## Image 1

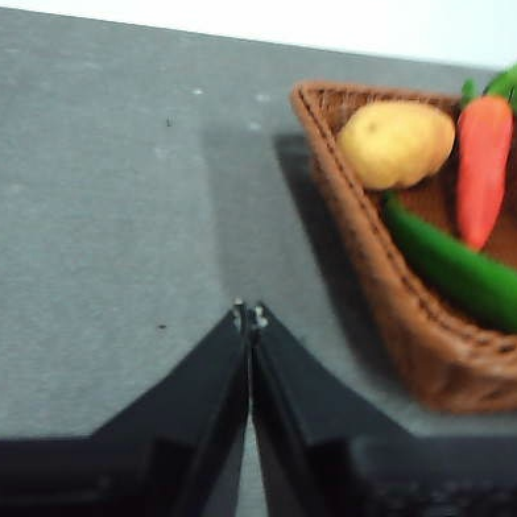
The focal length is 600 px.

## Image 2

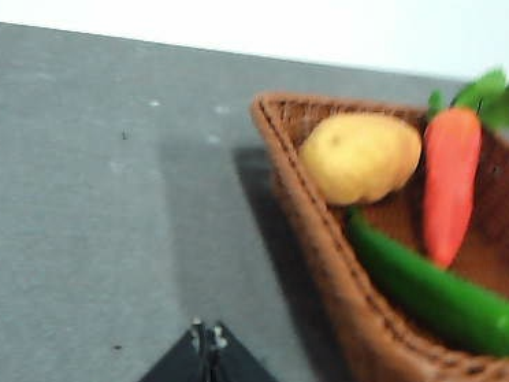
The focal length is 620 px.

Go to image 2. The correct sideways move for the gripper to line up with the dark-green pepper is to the right.
